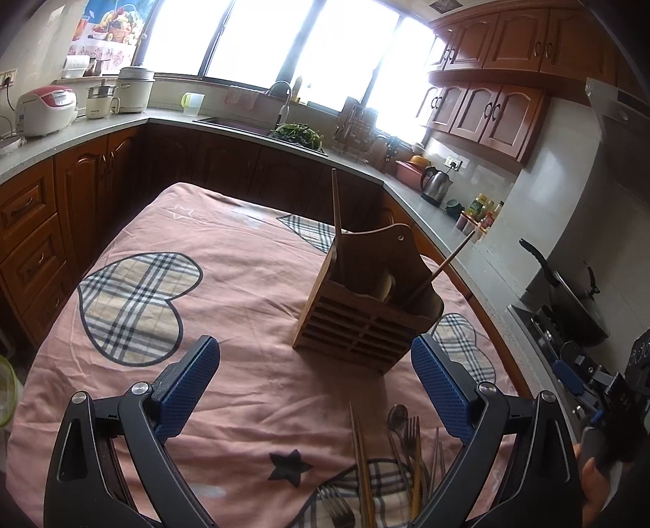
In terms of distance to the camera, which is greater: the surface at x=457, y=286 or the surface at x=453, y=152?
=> The surface at x=453, y=152
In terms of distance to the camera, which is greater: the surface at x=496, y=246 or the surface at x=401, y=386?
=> The surface at x=496, y=246
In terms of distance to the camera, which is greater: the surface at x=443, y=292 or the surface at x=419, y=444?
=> The surface at x=443, y=292
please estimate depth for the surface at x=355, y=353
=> 30.9cm
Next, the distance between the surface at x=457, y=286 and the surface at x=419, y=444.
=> 58.9cm
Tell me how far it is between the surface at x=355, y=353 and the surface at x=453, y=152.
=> 187.2cm
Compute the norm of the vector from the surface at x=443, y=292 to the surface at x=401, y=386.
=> 36.2cm
